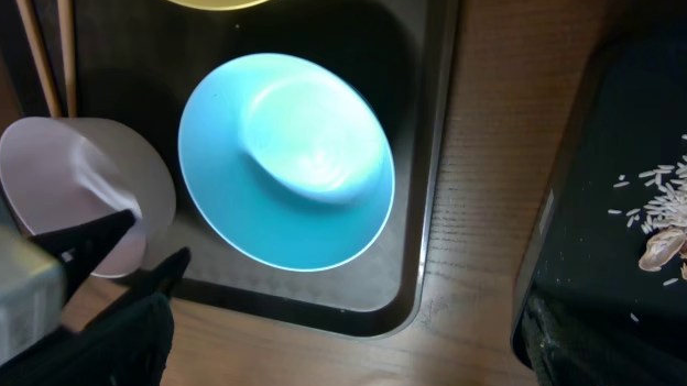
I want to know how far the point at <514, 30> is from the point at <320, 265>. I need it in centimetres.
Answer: 15.7 centimetres.
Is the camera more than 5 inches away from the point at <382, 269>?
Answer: Yep.
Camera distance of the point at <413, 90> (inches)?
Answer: 7.7 inches.
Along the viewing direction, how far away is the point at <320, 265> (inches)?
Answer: 8.1 inches.
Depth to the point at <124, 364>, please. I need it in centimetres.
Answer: 7.8 centimetres.
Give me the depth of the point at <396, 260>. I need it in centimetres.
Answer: 24.5 centimetres.
